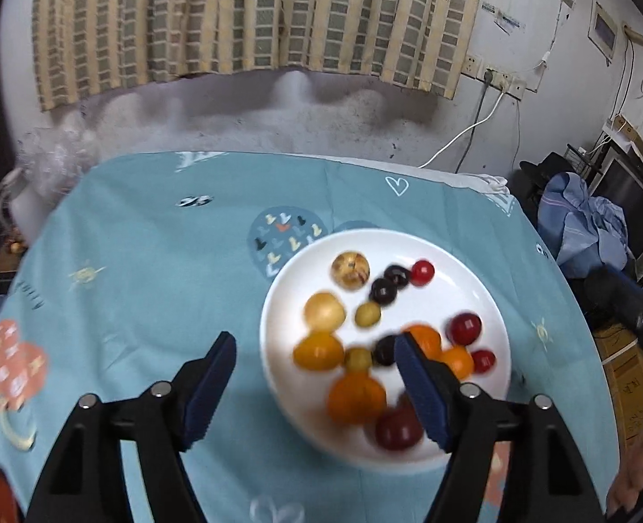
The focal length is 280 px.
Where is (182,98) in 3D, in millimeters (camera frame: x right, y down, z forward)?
(-452, -539, 703)

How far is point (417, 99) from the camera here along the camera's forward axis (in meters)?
0.79

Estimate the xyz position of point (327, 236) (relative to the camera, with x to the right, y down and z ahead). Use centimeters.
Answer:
(0.8, -3.0, 32.9)

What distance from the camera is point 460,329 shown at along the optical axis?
0.796ft

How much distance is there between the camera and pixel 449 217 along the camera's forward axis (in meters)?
0.40

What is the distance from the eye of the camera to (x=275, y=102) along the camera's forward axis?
0.78 meters

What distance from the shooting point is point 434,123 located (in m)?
0.85

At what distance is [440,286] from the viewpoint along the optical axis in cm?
30.0

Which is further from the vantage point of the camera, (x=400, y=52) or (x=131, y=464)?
(x=400, y=52)

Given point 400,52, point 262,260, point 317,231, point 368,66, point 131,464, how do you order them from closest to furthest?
point 131,464 → point 262,260 → point 317,231 → point 400,52 → point 368,66

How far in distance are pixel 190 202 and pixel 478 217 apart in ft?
1.49

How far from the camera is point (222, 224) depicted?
32.3 cm

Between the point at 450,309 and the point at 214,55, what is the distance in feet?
2.42

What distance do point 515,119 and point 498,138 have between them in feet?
0.41

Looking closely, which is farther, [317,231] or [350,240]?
[317,231]

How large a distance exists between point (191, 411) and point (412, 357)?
79 mm

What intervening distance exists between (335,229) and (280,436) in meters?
0.24

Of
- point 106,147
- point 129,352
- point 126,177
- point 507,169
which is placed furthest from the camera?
point 507,169

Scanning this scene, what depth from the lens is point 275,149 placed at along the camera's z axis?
2.985 ft

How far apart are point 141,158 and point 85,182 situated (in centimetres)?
12.5

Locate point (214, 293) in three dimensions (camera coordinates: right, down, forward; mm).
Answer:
(-110, 33, 265)

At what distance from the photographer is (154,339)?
0.22m
